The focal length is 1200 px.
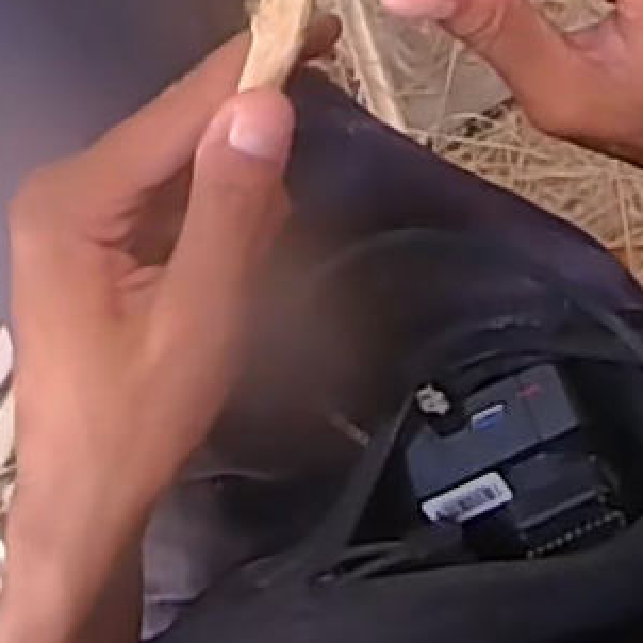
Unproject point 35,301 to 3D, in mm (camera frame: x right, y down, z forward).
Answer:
(-77, -6, 334)

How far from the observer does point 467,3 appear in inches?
11.72

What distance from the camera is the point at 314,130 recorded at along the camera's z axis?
0.581 metres

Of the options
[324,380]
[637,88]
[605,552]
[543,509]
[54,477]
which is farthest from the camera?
[324,380]

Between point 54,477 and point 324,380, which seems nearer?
point 54,477

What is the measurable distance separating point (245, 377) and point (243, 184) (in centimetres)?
21.3

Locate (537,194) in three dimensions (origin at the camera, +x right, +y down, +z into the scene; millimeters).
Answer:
(171, -100, 940)

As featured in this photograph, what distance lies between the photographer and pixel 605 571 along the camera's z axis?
393mm

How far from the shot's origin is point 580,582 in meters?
0.396

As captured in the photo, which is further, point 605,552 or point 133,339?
point 605,552

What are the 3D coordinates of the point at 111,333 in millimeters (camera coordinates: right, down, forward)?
(-56, 3, 331)

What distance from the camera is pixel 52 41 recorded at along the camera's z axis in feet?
1.374

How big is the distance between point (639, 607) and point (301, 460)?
172 mm

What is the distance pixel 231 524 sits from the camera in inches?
20.73

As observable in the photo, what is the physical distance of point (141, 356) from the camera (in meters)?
0.326

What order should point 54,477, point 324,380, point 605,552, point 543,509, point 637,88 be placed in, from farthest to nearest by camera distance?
1. point 324,380
2. point 543,509
3. point 605,552
4. point 54,477
5. point 637,88

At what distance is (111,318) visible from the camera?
0.332 m

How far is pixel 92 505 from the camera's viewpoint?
0.346 m

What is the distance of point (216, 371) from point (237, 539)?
21.7 centimetres

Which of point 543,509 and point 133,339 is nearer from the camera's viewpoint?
point 133,339

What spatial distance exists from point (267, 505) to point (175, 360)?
0.207m

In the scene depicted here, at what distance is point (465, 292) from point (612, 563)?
0.184m

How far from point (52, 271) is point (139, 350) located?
3.2cm
